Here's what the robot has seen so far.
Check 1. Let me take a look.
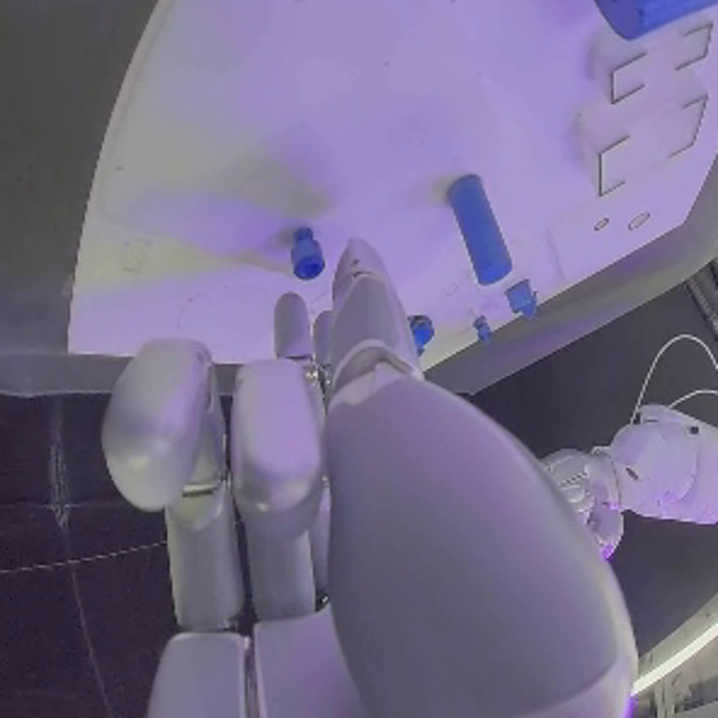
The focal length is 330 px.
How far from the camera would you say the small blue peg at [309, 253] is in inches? ~5.2 inches
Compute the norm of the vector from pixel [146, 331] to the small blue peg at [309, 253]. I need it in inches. ~4.5 inches
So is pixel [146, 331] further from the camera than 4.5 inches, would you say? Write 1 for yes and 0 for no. 1
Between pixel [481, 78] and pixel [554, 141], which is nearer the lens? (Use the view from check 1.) pixel [481, 78]
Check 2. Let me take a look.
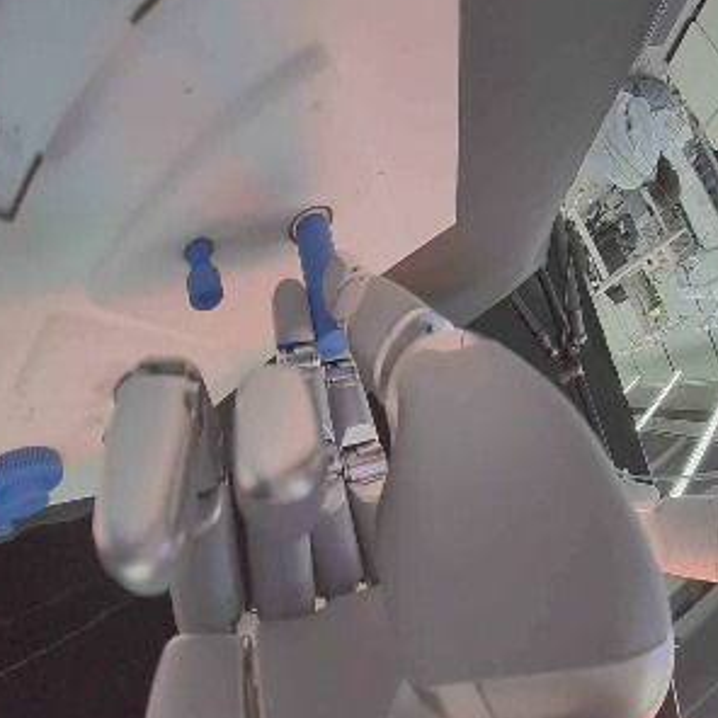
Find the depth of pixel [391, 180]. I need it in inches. ~6.2 inches
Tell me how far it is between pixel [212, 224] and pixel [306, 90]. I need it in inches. ~2.1 inches
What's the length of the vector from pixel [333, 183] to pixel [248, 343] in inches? ~4.4 inches
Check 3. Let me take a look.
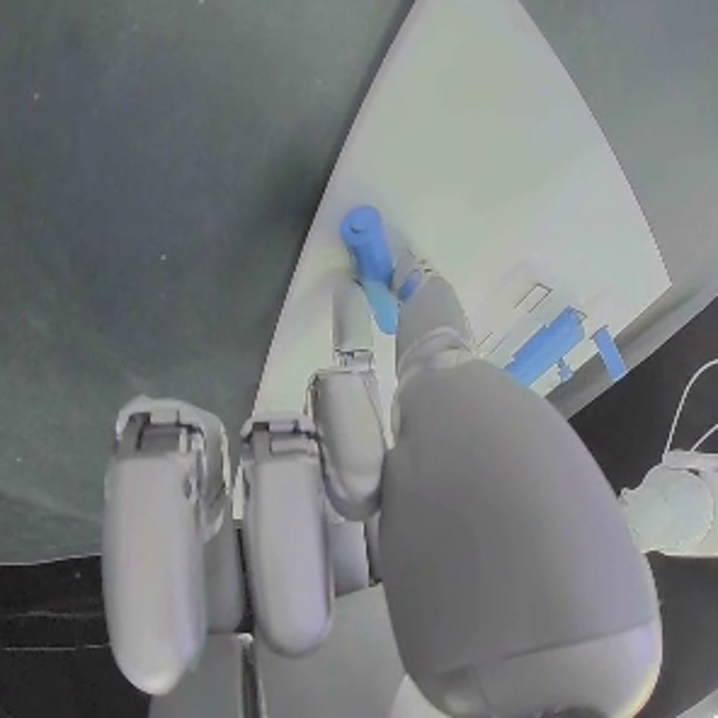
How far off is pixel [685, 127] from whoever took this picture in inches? ~4.2 inches
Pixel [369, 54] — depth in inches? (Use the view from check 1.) ~3.5 inches
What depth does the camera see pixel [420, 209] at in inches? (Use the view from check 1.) ~6.3 inches
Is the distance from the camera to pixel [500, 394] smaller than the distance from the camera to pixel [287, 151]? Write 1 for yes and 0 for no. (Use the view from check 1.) 0
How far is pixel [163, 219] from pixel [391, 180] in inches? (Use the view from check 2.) ~4.2 inches
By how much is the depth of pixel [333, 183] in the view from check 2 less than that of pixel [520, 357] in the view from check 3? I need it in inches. 2.2 inches
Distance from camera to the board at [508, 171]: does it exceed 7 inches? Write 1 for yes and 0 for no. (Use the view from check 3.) 0
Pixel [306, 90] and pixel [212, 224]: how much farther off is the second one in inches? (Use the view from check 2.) ~0.9 inches
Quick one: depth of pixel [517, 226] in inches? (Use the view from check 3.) ~5.3 inches
